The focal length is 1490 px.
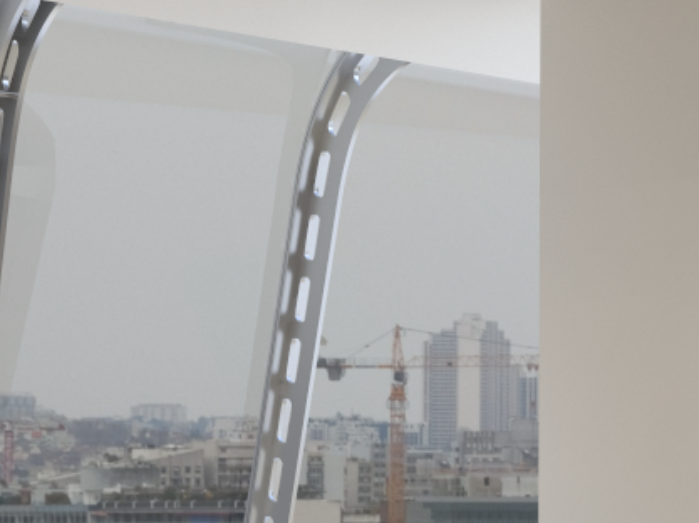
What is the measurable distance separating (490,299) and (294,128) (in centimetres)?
149

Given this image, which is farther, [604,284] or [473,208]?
[473,208]

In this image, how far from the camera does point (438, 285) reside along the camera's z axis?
752cm

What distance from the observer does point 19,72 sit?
19.5ft

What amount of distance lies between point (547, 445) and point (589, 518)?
0.93 ft

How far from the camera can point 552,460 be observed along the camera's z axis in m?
4.74

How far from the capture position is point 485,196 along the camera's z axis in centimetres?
756

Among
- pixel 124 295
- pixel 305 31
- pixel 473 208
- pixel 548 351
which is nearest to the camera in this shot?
pixel 548 351

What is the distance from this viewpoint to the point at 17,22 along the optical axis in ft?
19.1

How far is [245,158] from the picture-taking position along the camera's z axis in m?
6.87

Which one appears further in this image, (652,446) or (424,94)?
(424,94)

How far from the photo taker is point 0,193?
6070mm

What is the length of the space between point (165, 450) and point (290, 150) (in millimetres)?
1519

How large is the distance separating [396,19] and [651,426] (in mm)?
1761

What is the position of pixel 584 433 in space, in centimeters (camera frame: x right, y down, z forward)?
(74, 54, 466)

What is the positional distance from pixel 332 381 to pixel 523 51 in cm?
224

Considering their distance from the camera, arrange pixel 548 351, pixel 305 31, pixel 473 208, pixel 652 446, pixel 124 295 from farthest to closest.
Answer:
pixel 473 208, pixel 124 295, pixel 305 31, pixel 548 351, pixel 652 446

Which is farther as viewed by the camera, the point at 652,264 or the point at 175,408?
the point at 175,408

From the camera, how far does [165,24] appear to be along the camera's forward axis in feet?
20.7

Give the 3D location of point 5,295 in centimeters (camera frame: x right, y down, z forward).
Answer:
(-148, 15, 643)

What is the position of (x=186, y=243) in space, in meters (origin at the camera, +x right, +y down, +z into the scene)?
(-0.74, -0.08, 6.80)

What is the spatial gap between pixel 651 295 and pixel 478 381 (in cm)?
327

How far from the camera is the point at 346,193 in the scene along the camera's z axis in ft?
23.5
